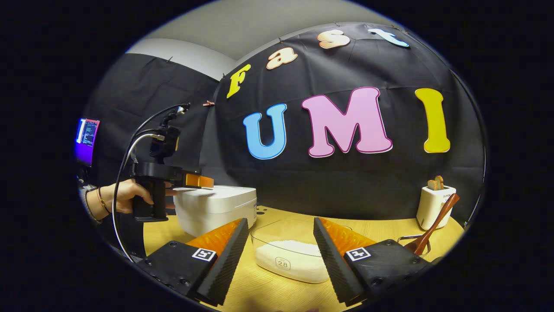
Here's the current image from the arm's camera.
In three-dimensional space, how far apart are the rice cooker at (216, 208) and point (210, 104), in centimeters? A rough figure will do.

Approximately 105 cm.

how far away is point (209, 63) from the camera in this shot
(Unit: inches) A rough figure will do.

About 45 in.

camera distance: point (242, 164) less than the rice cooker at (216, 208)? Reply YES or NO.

NO

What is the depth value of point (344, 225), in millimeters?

The depth is 500 mm.

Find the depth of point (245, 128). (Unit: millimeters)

811 mm or so.

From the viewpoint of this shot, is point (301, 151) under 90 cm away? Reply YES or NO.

YES

